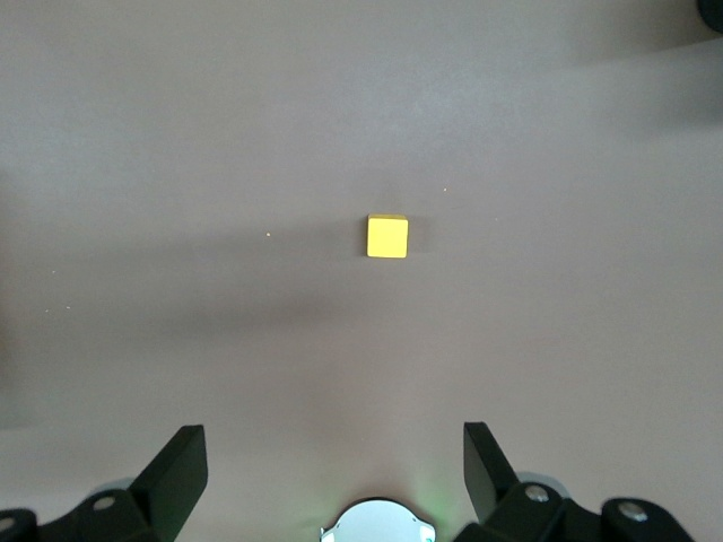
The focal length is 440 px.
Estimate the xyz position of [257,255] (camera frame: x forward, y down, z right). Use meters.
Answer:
(0.610, -0.024, -0.150)

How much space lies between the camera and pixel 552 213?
1.942 feet

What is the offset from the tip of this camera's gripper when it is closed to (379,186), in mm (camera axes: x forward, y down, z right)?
(421, -175, 30)

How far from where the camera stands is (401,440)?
2.246 feet

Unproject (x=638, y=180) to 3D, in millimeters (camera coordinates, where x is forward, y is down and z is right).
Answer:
(579, -124, 367)

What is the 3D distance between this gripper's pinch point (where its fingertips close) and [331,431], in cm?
55.2

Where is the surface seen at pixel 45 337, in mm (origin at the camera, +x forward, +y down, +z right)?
(642, 95, -473)

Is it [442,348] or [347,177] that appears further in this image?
[442,348]

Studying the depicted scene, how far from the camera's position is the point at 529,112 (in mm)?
559

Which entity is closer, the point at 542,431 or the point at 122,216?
the point at 122,216

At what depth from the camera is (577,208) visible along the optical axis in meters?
0.590

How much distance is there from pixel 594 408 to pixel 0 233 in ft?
2.960

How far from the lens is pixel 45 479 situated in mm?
707

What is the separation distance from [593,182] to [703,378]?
1.167 feet

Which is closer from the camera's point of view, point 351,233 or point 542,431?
point 351,233

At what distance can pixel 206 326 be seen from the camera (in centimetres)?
63.7

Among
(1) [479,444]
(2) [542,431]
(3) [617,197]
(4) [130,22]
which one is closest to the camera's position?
(1) [479,444]

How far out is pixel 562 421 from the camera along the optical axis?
26.54 inches

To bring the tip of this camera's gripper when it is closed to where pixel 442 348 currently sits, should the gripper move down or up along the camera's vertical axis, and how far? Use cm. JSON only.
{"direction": "down", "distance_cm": 5.1}

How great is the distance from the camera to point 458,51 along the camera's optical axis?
1.778 ft

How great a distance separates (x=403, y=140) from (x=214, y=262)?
1.015 feet

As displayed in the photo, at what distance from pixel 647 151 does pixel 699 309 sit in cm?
24.7

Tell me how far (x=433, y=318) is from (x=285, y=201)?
10.47 inches

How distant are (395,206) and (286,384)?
31.2cm

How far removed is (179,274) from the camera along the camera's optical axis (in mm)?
617

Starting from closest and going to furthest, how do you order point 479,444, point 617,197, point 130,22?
point 479,444 < point 130,22 < point 617,197

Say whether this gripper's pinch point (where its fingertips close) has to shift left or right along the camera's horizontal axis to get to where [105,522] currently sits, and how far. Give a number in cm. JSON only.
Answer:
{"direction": "left", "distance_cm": 4.7}
